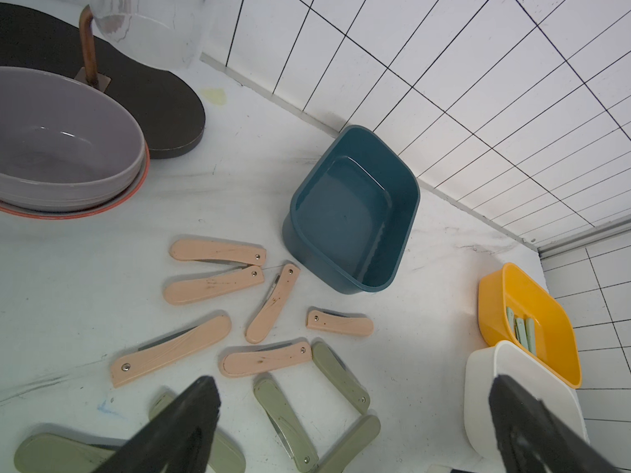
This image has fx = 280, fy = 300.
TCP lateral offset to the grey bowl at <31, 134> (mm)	left: 263
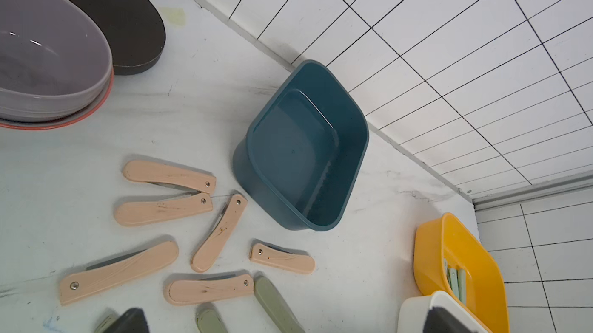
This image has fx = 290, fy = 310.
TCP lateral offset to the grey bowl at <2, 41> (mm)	left: 225
